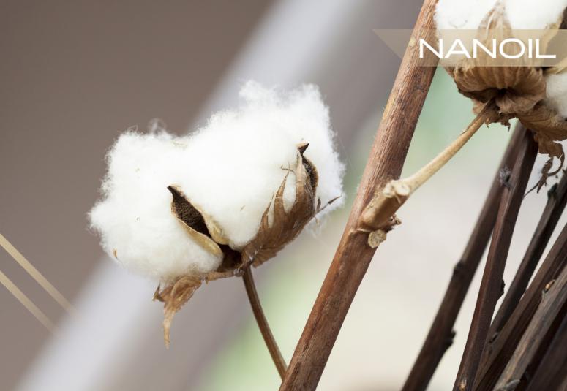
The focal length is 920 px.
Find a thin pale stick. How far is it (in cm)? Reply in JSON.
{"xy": [421, 177], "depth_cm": 24.0}
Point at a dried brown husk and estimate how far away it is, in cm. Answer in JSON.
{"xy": [250, 252], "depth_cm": 28.0}
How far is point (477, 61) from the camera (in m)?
0.249
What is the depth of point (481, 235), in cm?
34.3
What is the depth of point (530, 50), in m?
0.245
